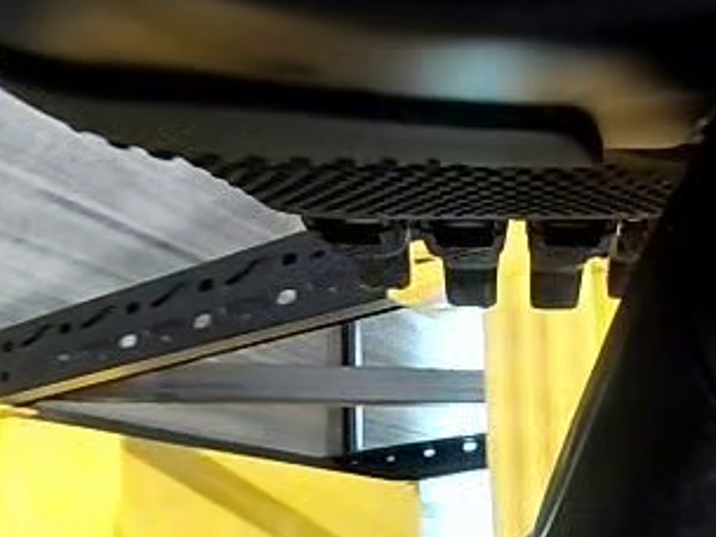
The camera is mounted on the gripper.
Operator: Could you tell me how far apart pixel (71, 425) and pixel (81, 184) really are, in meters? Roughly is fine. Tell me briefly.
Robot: Just about 0.33 metres.
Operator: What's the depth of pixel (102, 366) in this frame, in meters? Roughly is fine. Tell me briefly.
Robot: 0.46 metres from the camera.
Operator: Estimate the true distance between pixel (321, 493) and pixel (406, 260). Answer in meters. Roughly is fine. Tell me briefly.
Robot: Looks like 0.56 metres.
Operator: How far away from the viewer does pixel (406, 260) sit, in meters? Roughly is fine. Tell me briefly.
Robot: The depth is 0.18 metres.
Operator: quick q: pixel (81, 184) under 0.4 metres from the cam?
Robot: No.
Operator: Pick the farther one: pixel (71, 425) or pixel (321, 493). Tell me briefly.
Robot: Pixel (321, 493) is the farther one.
